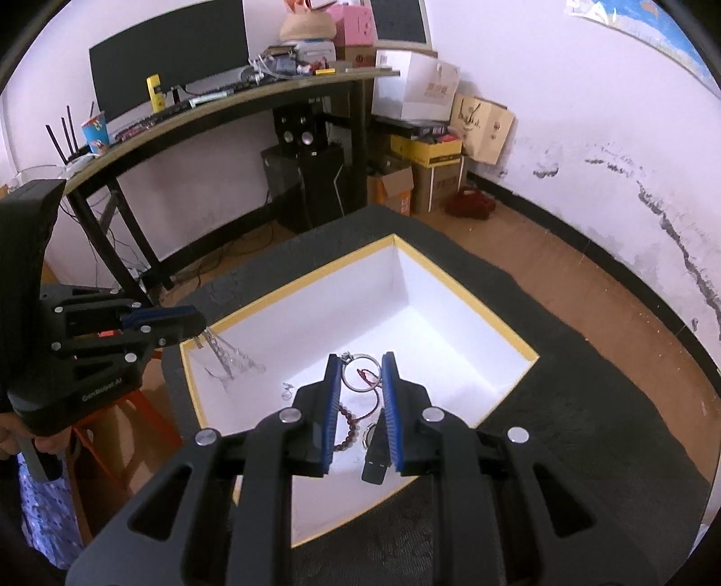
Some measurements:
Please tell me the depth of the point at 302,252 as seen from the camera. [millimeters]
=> It's 514 millimeters away.
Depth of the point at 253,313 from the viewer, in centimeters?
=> It's roughly 30.1 centimeters from the lens.
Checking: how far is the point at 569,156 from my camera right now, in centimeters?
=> Roughly 94.8 centimeters.
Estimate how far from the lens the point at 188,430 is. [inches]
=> I'd say 11.5 inches.
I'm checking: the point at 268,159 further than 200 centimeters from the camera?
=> nope
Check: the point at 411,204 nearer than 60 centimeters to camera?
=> nope
